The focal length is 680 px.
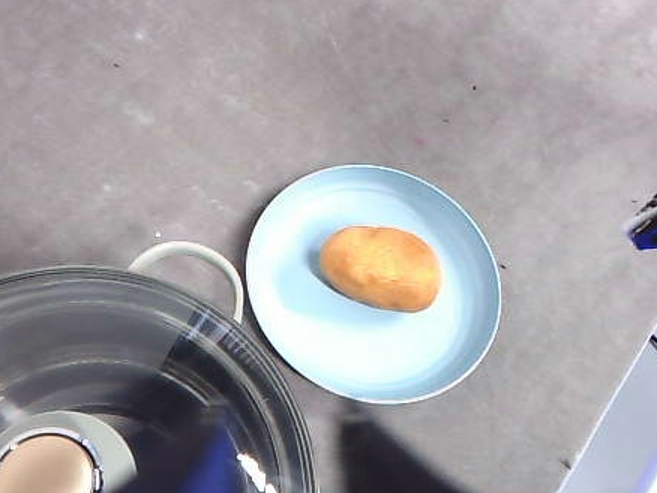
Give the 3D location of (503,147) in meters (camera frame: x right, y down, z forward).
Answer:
(0.154, -0.087, 0.621)

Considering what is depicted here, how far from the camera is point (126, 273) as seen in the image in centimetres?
35.9

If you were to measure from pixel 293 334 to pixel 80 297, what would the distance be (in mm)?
184

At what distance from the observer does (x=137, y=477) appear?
0.093 meters

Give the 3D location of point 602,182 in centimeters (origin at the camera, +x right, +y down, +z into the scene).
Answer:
(24.0, -5.6, 62.5)

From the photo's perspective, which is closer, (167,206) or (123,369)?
(123,369)

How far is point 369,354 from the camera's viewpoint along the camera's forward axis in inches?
20.03

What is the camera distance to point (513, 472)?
0.498 metres

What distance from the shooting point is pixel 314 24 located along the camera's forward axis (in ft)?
2.107

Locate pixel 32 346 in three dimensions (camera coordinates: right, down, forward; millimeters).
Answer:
(-159, 54, 354)

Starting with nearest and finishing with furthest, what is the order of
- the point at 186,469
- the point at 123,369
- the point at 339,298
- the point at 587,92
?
the point at 186,469 < the point at 123,369 < the point at 339,298 < the point at 587,92

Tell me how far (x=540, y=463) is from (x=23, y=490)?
0.374 m

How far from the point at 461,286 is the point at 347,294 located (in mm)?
98

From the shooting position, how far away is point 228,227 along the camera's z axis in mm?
538

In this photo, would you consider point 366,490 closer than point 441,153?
Yes

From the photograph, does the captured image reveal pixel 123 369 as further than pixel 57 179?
No

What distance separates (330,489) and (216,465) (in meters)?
0.376

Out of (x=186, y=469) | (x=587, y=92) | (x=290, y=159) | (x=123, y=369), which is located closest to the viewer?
(x=186, y=469)

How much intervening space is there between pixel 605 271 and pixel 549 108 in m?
0.164

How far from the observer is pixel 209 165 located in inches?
22.00

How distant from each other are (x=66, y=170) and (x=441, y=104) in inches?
13.00

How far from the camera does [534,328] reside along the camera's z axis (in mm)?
550

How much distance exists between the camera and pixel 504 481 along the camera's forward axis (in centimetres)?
49.4
